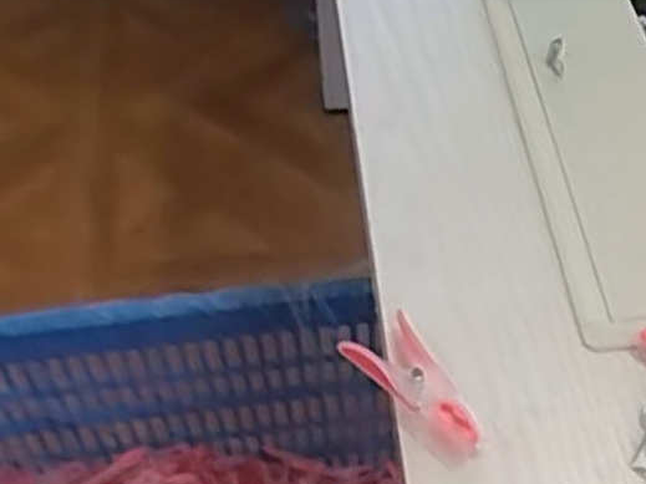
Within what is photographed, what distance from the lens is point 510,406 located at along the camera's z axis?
1.425 ft

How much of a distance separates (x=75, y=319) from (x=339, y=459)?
1.250 ft

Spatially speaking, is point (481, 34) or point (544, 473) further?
point (481, 34)

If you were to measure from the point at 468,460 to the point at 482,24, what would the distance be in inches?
13.02

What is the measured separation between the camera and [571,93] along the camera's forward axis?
600mm

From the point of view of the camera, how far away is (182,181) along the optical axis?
5.701 ft

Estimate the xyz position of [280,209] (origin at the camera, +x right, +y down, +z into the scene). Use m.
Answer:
(-0.068, -0.050, 1.684)

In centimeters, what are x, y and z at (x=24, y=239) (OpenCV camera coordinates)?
(-45.6, 0.2, 157.8)

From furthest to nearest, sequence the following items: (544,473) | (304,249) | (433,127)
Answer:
(304,249) → (433,127) → (544,473)

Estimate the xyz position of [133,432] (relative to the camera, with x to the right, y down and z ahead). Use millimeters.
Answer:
(-201, 204, 1054)

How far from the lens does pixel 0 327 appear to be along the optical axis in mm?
894

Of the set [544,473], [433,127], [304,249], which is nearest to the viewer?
[544,473]

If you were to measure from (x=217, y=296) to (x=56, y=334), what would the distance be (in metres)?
0.147

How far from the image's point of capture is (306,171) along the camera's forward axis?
171.7cm

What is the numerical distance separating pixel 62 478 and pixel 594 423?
0.758 metres

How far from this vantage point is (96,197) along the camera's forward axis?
1.673 m

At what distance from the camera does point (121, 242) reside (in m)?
1.634

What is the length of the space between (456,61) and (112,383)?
0.521 meters

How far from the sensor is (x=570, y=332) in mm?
469

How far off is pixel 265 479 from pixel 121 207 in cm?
72.3

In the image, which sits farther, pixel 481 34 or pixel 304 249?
pixel 304 249

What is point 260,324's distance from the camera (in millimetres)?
953

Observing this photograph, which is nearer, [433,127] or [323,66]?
[433,127]
